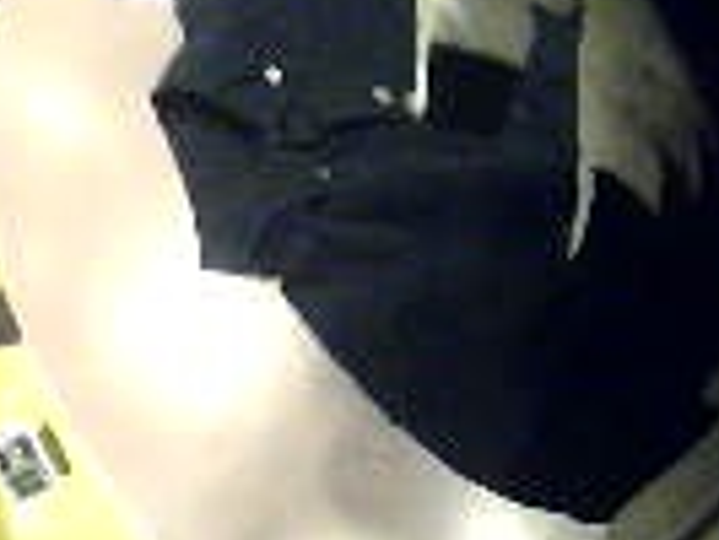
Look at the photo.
Would you say the surface at (121, 67) is behind the surface at (343, 234), depth-wise, from the camera's view? True or false? -> True.
how far away is the surface at (359, 207) from the camera in this shot
(in millimeters) A rough figure will do. -> 240 millimetres.
Looking at this photo, what's the depth of the surface at (18, 159)? (in millimeters) A rough figure will do. -> 259 millimetres.
What's the distance to the surface at (116, 245) from the camera position? (in millimeters) A rough figure will do. -> 249 millimetres.
Estimate how far from the lens the surface at (62, 380) is. (in millimeters) A rough figure will do. -> 234 millimetres.
Depth estimate for the surface at (181, 488), please. (in millimeters) A rough figure will do. -> 226 millimetres.
What distance separates the surface at (359, 207) from the surface at (181, 488)? (in millimeters) A rough figure will do. -> 198 millimetres.
